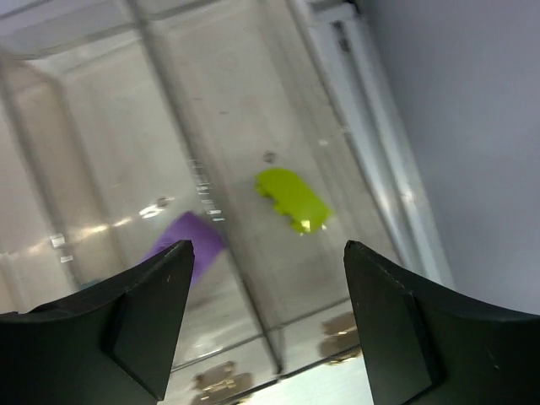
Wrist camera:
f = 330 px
Query: depth of the lime lego @ (291, 198)
(in cm) Number only.
Result: 19.4
Query: The end container @ (253, 84) — depth in cm? Number only.
Result: 23.0
Query: Estimate the camera's range to the surface at (208, 156). (in cm) Number only.
Result: 22.8
Query: Okay, the surface at (407, 145) versus the surface at (300, 197): which one's closer to the camera?
Result: surface at (300, 197)
Query: What's the camera's distance to the surface at (206, 218) in cm? Number only.
Result: 22.7
Query: I'd like the distance from the camera to the surface at (408, 381). (in cm) Number only.
Result: 8.0
Query: How far away does the surface at (135, 64) sit from the point where this was shot in cm? Number only.
Result: 23.1
